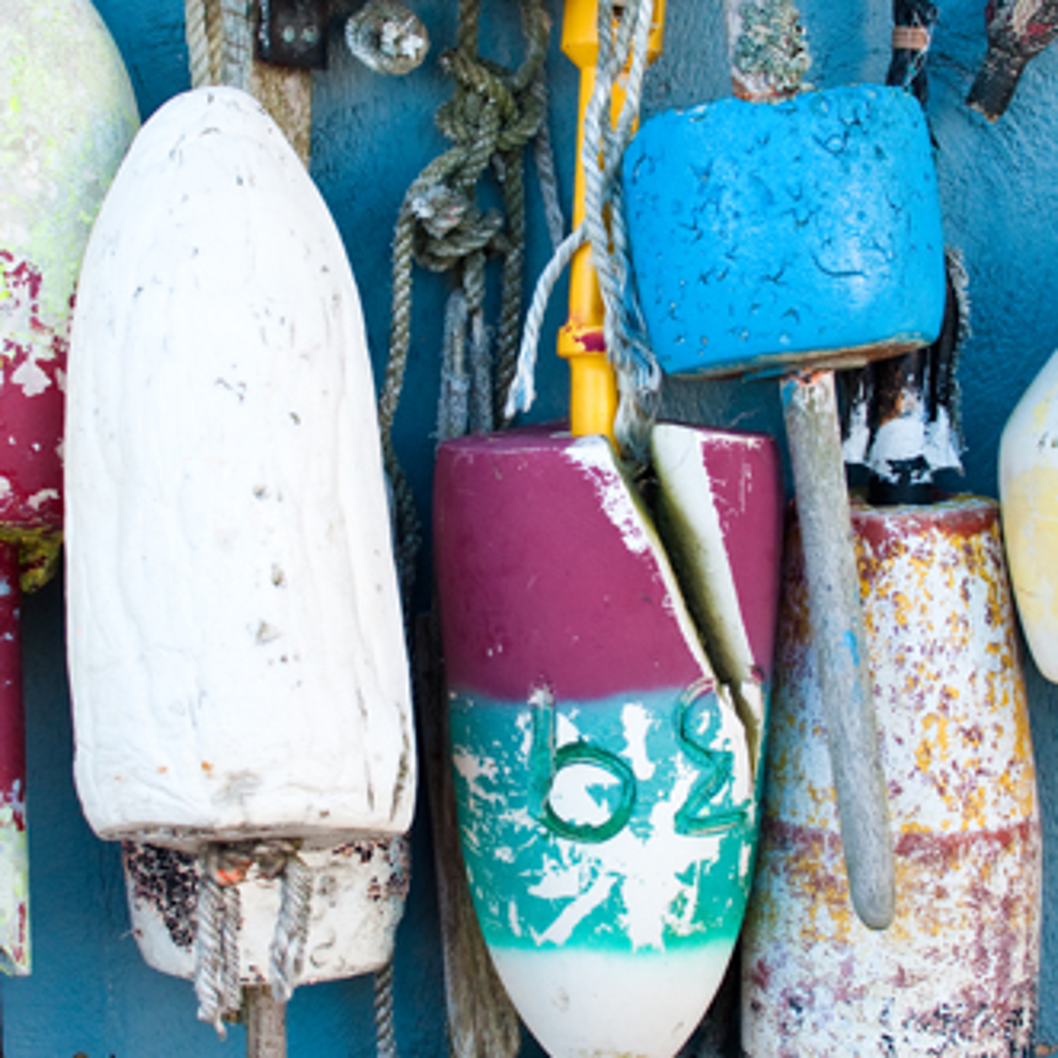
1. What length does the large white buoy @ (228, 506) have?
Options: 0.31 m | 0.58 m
0.31 m
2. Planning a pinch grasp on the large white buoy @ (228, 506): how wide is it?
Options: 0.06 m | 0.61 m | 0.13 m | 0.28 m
0.13 m
